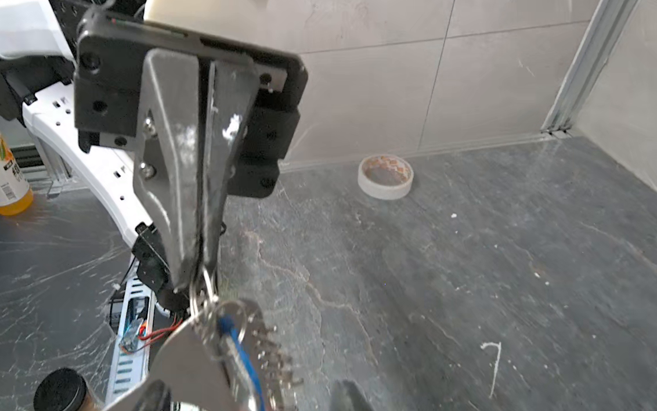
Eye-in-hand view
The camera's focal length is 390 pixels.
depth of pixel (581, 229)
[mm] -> 675
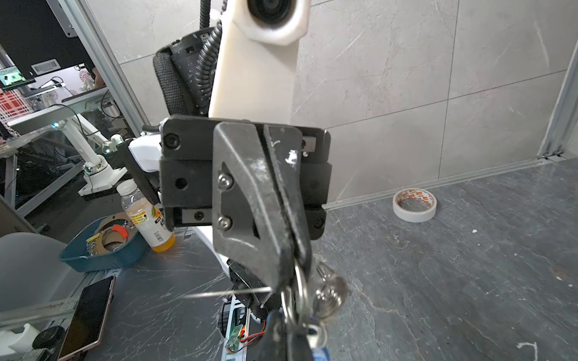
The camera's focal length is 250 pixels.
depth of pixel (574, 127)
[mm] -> 624
